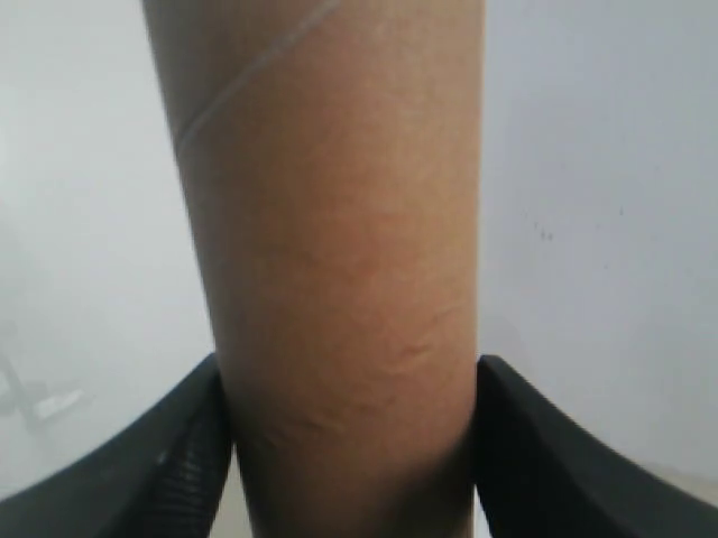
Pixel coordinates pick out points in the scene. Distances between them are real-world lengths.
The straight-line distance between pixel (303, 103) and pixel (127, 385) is 848 mm.
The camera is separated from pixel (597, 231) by 627 mm.
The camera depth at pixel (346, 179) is 74 mm.
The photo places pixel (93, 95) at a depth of 692 mm.
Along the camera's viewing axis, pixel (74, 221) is 729 mm out.
